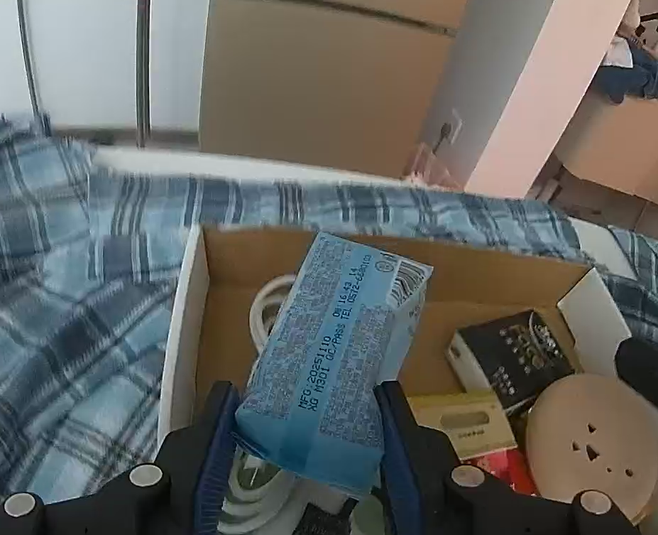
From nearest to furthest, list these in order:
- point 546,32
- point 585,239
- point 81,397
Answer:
1. point 81,397
2. point 585,239
3. point 546,32

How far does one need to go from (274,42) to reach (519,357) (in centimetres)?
81.6

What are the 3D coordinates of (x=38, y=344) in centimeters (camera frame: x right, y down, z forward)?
(-12.6, 3.3, 15.8)

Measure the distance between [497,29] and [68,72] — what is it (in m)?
1.403

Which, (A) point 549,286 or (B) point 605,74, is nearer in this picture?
(A) point 549,286

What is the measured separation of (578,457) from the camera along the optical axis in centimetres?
15.8

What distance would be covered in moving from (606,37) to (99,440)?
1330 millimetres

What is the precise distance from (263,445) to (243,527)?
33 millimetres

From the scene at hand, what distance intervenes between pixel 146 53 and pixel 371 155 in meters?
0.637

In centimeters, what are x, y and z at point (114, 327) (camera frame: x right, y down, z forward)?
(-10.0, 2.7, 18.5)

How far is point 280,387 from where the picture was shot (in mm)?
114

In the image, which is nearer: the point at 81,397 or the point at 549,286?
the point at 81,397

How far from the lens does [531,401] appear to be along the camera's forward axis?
18.9cm

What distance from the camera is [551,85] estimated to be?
39.90 inches

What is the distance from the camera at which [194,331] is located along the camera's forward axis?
0.567 feet

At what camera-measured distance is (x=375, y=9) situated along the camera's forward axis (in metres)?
0.778

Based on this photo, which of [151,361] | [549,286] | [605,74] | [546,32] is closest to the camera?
[151,361]

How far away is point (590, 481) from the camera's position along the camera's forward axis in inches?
5.92

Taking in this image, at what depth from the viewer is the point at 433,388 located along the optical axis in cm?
20.6

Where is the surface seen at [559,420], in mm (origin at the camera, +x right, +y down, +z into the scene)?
(105, 68, 169)

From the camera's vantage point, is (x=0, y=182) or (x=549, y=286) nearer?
(x=0, y=182)

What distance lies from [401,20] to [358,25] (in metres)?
0.096

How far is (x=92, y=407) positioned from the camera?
0.516 feet
